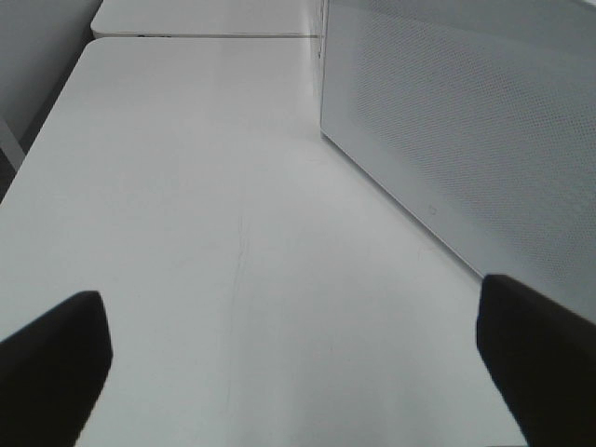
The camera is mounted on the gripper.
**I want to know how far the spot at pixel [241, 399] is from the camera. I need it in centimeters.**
36.3 centimeters

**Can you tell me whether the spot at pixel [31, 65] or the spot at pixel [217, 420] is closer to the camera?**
the spot at pixel [217, 420]

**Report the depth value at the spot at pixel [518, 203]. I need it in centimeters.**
35.3 centimeters

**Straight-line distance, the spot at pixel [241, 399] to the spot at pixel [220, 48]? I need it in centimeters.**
55.1 centimeters

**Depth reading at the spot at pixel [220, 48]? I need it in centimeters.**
73.4 centimeters

